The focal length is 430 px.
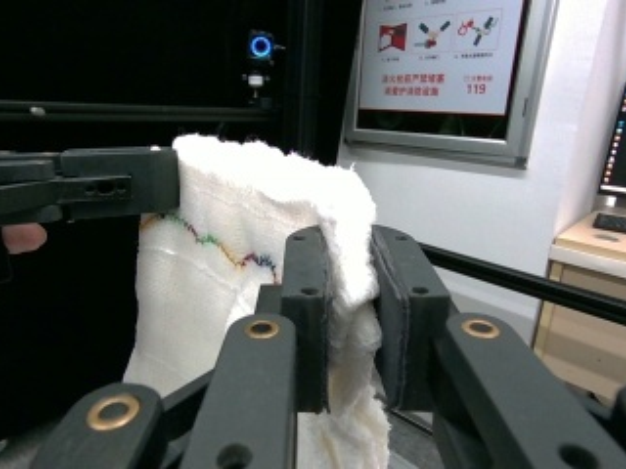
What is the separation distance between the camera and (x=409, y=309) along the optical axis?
0.077 meters

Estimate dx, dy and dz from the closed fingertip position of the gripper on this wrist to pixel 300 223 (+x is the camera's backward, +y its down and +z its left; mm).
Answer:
(-10, -10, 12)

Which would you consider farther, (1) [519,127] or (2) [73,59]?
(1) [519,127]

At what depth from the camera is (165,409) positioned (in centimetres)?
6.2

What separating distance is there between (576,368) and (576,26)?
2.950ft

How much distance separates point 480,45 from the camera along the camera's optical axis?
1151 mm

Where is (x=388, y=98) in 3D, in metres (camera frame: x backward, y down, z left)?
(-1.374, -0.440, -0.243)

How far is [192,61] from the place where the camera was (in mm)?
1168

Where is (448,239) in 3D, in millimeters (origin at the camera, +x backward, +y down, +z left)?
(-1330, 15, -424)

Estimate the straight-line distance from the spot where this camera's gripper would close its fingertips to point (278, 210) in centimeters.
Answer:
2.9

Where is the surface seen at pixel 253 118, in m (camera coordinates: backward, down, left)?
(-1.271, -0.348, 0.178)

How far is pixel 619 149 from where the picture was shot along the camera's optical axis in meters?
1.332

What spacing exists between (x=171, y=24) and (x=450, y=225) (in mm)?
977

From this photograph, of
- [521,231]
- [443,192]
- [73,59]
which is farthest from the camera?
[443,192]

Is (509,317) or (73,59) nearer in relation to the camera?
(73,59)

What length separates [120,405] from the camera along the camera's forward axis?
55 millimetres

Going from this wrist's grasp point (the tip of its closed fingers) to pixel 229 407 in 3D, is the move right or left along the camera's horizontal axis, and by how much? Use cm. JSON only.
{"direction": "left", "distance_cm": 1.8}

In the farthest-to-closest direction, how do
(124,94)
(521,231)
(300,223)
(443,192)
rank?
1. (443,192)
2. (521,231)
3. (124,94)
4. (300,223)

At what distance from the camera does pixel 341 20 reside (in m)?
1.259

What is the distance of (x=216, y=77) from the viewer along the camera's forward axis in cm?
123.1

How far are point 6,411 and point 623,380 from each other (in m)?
1.702

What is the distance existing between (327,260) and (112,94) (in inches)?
44.28

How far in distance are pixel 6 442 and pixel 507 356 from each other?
1.656 metres

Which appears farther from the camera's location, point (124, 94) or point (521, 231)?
point (521, 231)

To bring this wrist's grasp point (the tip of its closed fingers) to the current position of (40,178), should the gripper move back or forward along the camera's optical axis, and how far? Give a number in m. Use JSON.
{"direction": "forward", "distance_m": 0.027}

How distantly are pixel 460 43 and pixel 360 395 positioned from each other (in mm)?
1291

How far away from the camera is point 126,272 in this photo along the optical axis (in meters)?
1.324
